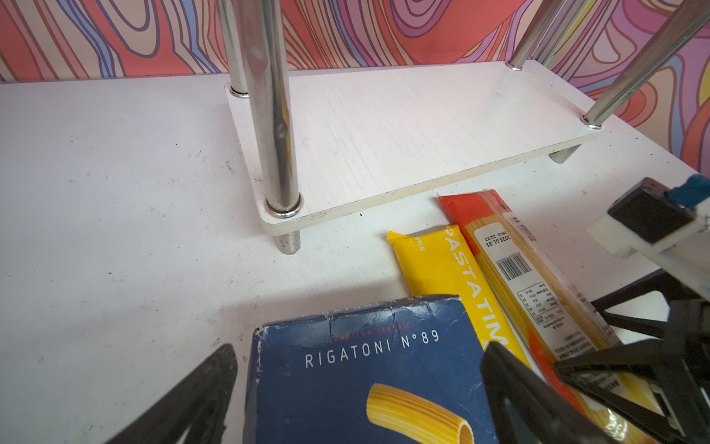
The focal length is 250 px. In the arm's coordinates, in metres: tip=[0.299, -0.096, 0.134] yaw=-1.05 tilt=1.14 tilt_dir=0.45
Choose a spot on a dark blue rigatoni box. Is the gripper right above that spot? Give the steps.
Dark blue rigatoni box: pixel (371, 373)
Where the gripper would land: (339, 383)
Error right in the image ≈ 0.019 m
Error up in the image ≈ 0.004 m
Image right, in the arm's axes = (cos(yaw), sin(yaw)) = (cos(-1.05), sin(-1.05)) = (0.498, -0.867)
Image up, in the arm's axes = (-sin(yaw), cos(yaw)) = (0.867, 0.498)
Move = error right · image right + error up · image up = 0.019 · (0.498, -0.867) + 0.004 · (0.867, 0.498) = (0.013, -0.014) m
Goal = tip + move = (0.299, -0.096) + (0.013, -0.014) = (0.312, -0.110) m
Length of the move = √(0.013² + (-0.014)²) = 0.019 m
Lined up (within 0.02 m)? 0.019 < 0.02, so yes
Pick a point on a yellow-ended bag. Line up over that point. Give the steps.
Yellow-ended bag: pixel (435, 258)
Where the gripper would land: (339, 383)
Error right in the image ≈ 0.094 m
Error up in the image ≈ 0.102 m
Image right, in the arm's axes = (cos(yaw), sin(yaw)) = (cos(-1.05), sin(-1.05)) = (0.498, -0.867)
Image up, in the arm's axes = (-sin(yaw), cos(yaw)) = (0.867, 0.498)
Move = error right · image right + error up · image up = 0.094 · (0.498, -0.867) + 0.102 · (0.867, 0.498) = (0.135, -0.031) m
Goal = tip + move = (0.299, -0.096) + (0.135, -0.031) = (0.434, -0.127) m
Length of the move = √(0.135² + (-0.031)²) = 0.139 m
Lined up before the move (within 0.02 m)? 0.139 ≥ 0.02, so no
